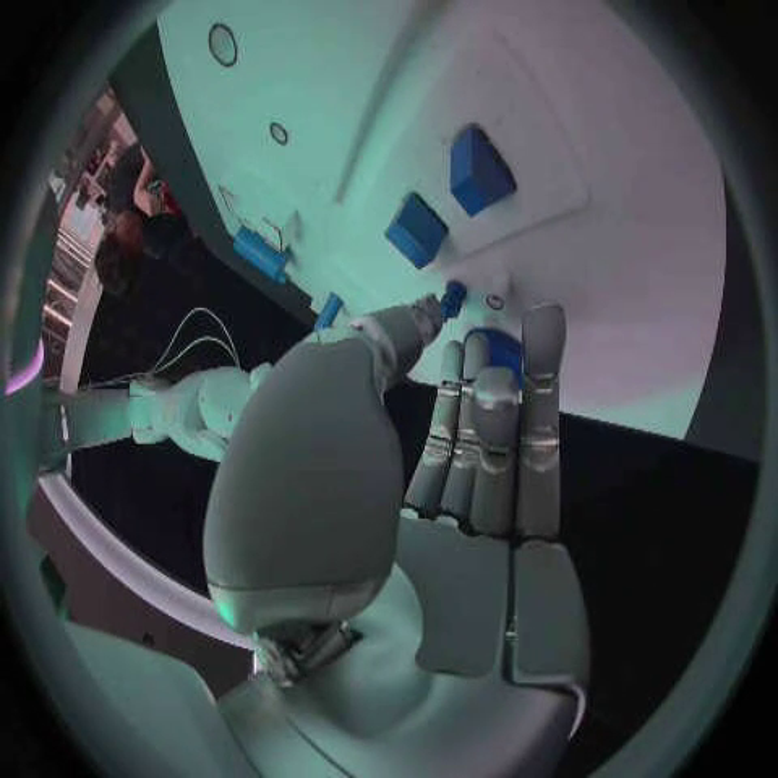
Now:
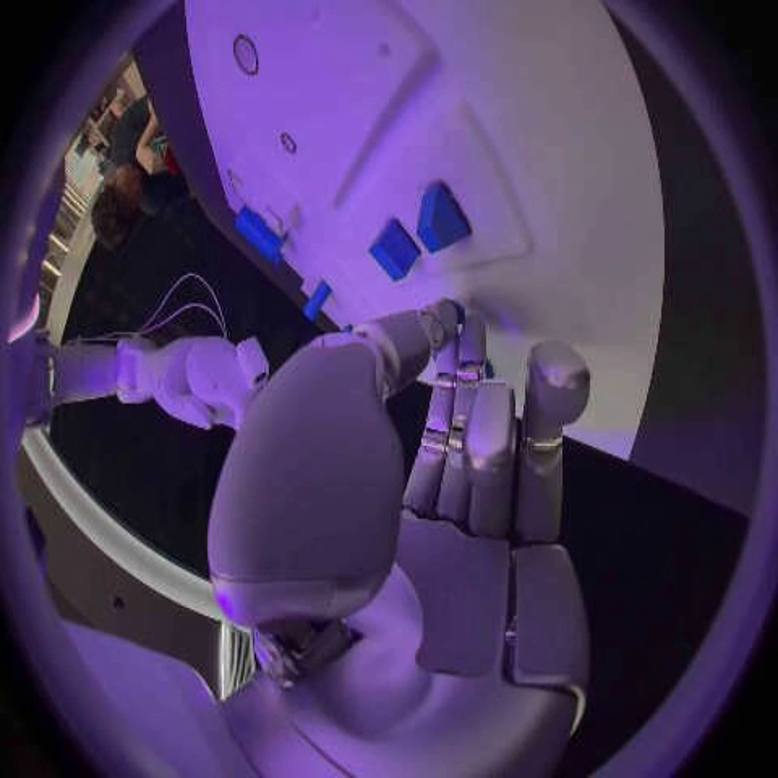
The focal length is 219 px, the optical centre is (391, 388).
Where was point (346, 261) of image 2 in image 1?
[356, 265]
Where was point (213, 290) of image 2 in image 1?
[222, 322]
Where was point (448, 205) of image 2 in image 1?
[486, 152]
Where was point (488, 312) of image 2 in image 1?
[532, 292]
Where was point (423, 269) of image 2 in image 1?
[454, 250]
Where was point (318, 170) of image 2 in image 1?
[315, 158]
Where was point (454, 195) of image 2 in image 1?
[491, 140]
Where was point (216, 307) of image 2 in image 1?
[226, 338]
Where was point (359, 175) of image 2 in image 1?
[364, 150]
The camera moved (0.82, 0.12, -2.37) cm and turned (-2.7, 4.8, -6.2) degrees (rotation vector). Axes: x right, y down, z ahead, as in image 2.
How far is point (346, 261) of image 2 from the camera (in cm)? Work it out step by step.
Same point in image 1: (356, 265)
Lens distortion: too large to triangulate
Depth ≈ 17.6 cm
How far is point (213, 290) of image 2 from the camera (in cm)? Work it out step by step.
Same point in image 1: (222, 322)
Lens distortion: too large to triangulate
Depth ≈ 44.4 cm
